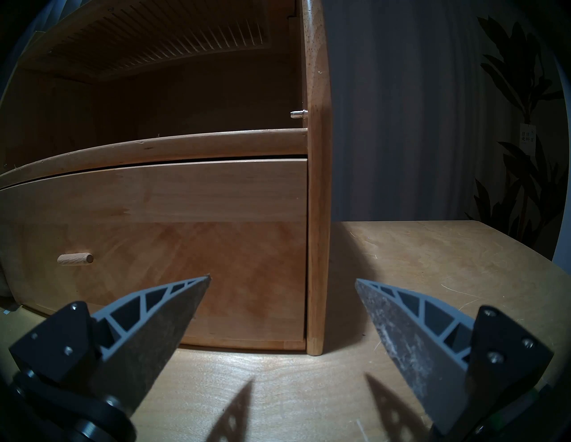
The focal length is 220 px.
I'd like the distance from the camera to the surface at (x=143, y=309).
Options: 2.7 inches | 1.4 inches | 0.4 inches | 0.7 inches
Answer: 2.7 inches
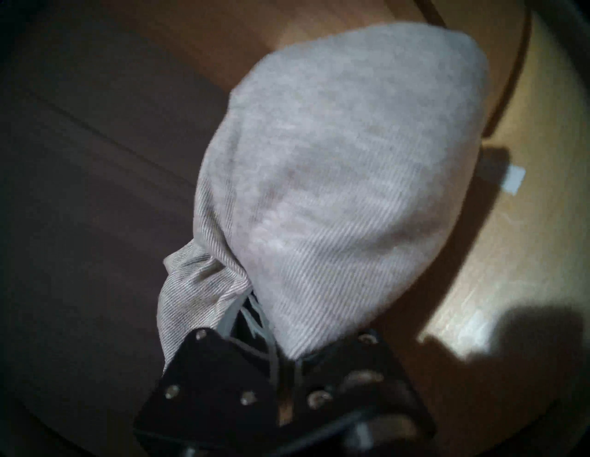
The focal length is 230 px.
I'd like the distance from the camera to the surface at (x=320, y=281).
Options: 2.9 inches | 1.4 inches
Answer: 2.9 inches
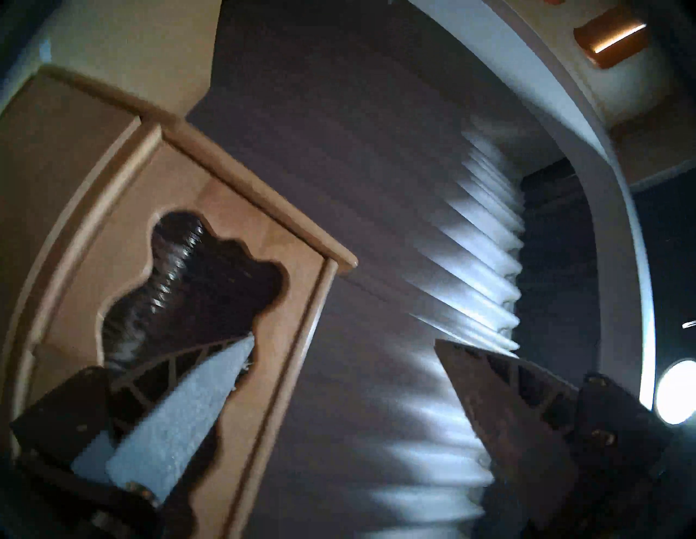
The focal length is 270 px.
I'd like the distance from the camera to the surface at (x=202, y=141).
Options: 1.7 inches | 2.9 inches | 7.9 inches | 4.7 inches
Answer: 7.9 inches
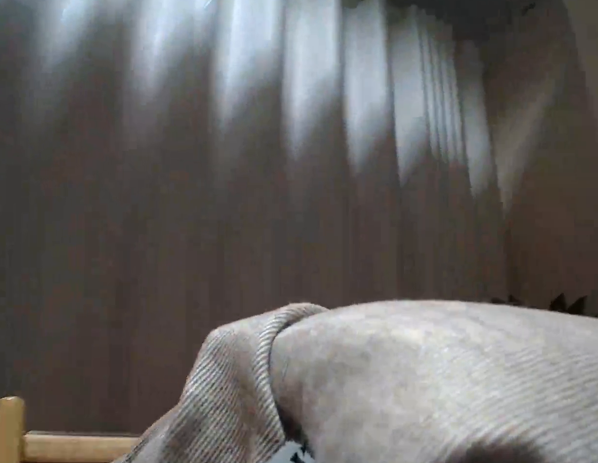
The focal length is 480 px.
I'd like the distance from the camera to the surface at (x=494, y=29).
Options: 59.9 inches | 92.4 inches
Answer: 92.4 inches
